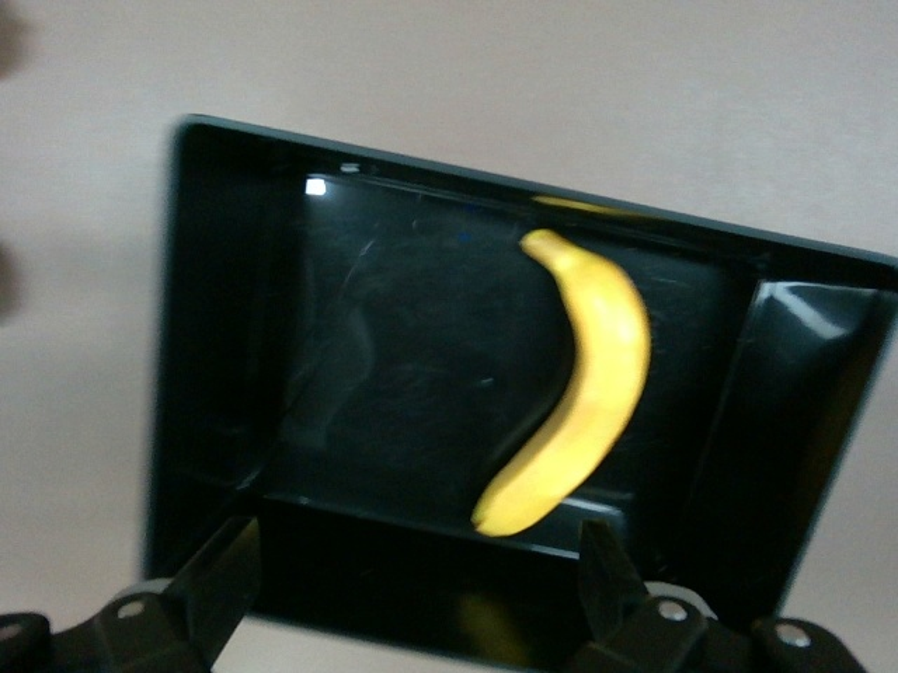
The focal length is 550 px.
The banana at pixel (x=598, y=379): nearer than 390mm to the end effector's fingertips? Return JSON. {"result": true}
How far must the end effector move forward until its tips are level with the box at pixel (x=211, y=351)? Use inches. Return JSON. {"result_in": 5.2}
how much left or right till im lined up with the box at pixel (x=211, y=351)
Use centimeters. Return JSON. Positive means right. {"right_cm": -12.1}
